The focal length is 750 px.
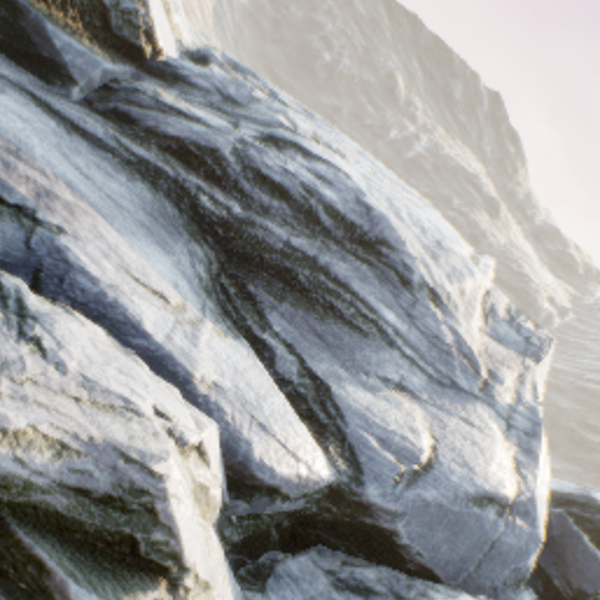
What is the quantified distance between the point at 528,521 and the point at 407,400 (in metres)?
3.33

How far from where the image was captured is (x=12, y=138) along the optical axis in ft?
40.9

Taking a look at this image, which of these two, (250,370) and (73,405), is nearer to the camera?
(73,405)

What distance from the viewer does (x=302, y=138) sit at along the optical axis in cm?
1862

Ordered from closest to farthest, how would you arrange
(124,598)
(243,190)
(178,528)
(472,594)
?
1. (124,598)
2. (178,528)
3. (472,594)
4. (243,190)

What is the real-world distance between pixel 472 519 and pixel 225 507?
5.11m

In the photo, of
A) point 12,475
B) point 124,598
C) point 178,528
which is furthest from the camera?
point 178,528

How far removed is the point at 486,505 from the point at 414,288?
5.29m

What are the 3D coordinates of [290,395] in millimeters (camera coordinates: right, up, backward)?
(-191, -1738, -13066)

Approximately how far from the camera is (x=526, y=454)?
1555cm

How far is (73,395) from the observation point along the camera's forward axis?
25.0ft

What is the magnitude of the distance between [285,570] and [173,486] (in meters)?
5.16

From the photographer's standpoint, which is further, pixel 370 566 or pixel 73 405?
pixel 370 566

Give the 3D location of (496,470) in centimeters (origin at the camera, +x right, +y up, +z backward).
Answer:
(377, -336, -1439)

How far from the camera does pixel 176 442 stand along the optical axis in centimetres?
812

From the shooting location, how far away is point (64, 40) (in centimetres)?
1596

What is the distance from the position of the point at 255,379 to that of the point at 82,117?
6911 millimetres

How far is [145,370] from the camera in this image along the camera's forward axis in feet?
32.5

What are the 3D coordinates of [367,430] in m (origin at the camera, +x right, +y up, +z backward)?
(1.16, -2.34, -12.97)

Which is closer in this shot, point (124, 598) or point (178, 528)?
point (124, 598)

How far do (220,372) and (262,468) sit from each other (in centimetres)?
173

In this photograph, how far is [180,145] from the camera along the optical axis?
1588cm

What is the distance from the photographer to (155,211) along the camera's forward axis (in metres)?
14.5
